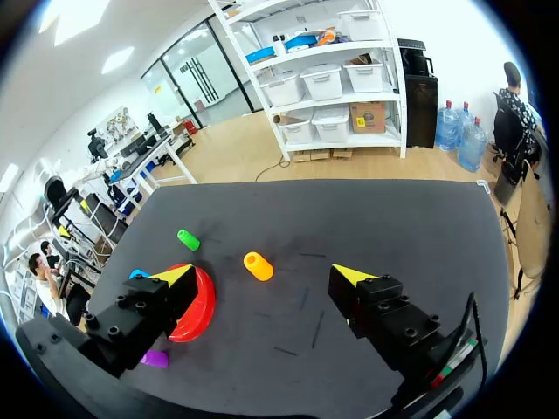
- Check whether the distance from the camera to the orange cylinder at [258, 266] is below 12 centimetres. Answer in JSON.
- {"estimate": false}
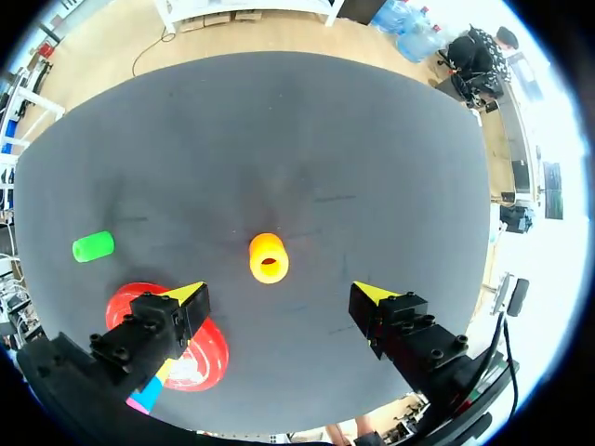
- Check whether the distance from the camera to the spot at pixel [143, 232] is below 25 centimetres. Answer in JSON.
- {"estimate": true}
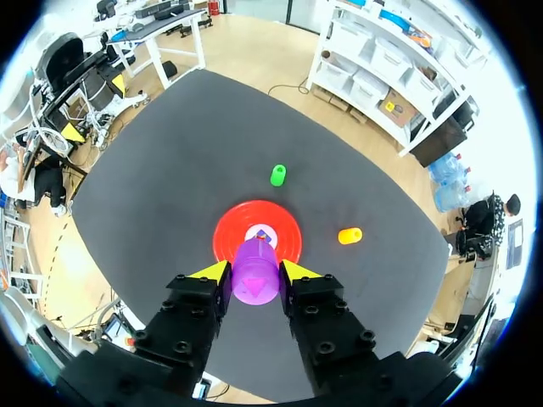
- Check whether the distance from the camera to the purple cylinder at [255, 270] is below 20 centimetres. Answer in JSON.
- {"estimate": true}
